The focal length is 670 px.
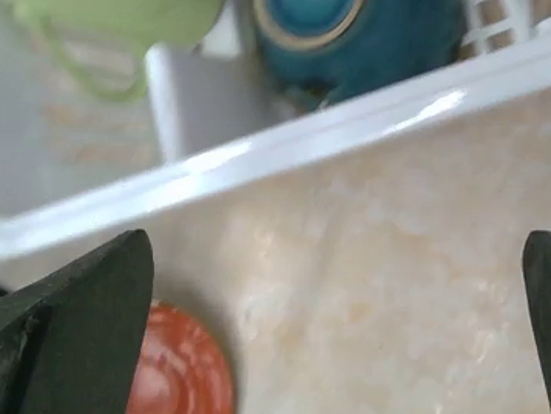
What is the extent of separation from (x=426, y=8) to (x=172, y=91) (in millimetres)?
130

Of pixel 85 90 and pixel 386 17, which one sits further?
pixel 85 90

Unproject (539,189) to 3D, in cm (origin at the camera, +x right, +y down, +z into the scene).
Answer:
(13.9, -0.9, 33.7)

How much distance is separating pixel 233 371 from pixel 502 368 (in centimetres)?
16.4

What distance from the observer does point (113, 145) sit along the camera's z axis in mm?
407

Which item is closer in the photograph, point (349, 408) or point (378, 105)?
point (378, 105)

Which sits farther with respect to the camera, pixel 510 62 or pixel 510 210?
pixel 510 210

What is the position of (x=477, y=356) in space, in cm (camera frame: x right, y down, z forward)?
(10.8, 7.9, 35.1)

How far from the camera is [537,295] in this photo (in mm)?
136

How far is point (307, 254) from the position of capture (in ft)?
1.32

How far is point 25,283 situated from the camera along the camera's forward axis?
0.51 metres

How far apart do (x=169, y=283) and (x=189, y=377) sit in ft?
0.21

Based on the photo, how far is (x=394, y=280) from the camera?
37.5cm

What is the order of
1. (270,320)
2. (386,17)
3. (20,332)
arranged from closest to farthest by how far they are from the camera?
1. (20,332)
2. (386,17)
3. (270,320)

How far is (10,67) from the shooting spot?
0.35m

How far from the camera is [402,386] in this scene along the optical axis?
1.218ft

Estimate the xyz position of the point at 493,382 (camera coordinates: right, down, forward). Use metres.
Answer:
(0.115, 0.092, 0.347)

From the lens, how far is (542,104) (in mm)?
338

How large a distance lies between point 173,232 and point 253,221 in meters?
0.06

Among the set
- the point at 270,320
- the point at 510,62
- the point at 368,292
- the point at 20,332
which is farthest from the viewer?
the point at 270,320

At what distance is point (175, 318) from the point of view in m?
0.42

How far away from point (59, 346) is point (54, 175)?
0.26 m

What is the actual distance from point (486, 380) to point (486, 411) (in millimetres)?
16
